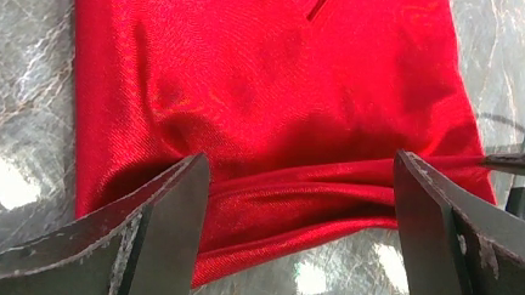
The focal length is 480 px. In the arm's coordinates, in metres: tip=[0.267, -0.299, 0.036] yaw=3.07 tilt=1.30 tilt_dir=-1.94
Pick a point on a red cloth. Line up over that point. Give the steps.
Red cloth: at (265, 24)
Going straight down, the gripper lands at: (246, 173)
Offset right in the image ≈ 0.007 m
Offset up in the image ≈ 0.060 m
Image right, in the arm's axes = (cos(yaw), sin(yaw)) = (cos(3.07), sin(3.07)) = (-0.997, 0.072)
Image up, in the arm's axes = (-sin(yaw), cos(yaw)) = (-0.072, -0.997)
Move = offset right × image right + offset up × image up = 0.007 × (-0.997, 0.072) + 0.060 × (-0.072, -0.997) = (-0.011, -0.059) m
Goal = tip + move = (0.267, -0.299) + (-0.011, -0.059) = (0.256, -0.358) m
Length of the move = √((-0.011)² + (-0.059)²) = 0.060 m
Lined up before the move (within 0.02 m)? 0.060 ≥ 0.02, so no
